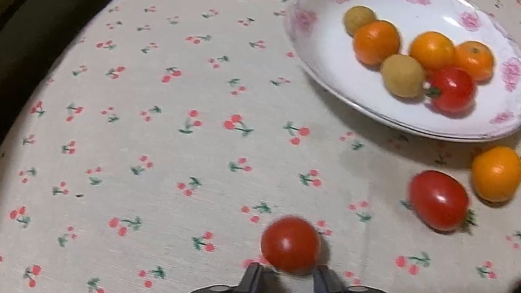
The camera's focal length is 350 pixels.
Is the cherry-print cloth @ 179,127 closer to the image's right edge than to its left edge?
[A] no
[B] yes
Answer: A
If a robot misplaced the orange @ 376,40 onto the red tomato @ 290,243's location, which direction in the image fixes it, left or right?
[A] right
[B] left
Answer: A
Counting objects from the left edge of the photo, would the orange @ 376,40 be counted before the red tomato @ 290,243?
[A] no
[B] yes
Answer: A
If the picture stays fixed, which way must the frame move to put the white flowered plate @ 417,7 in the centre, right or left?
[A] left
[B] right
Answer: B
